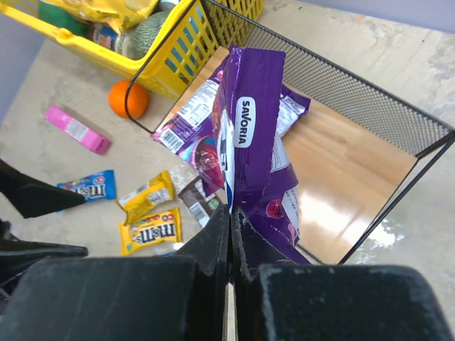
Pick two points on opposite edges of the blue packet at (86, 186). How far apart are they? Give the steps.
Actual size ≈ 5.3 cm
Endpoints: (85, 176), (88, 201)
Size in the image = √((88 − 85)² + (201 − 176)²) = 25 px
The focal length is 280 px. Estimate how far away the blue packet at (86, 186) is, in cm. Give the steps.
Distance = focal length × actual size ÷ size in the image = 280 × 5.3 ÷ 25 = 59.4 cm
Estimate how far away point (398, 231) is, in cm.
43.9
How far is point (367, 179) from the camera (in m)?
0.31
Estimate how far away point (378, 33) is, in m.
0.51
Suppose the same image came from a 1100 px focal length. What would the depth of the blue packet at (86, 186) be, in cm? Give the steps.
Distance = focal length × actual size ÷ size in the image = 1100 × 5.3 ÷ 25 = 233.2 cm
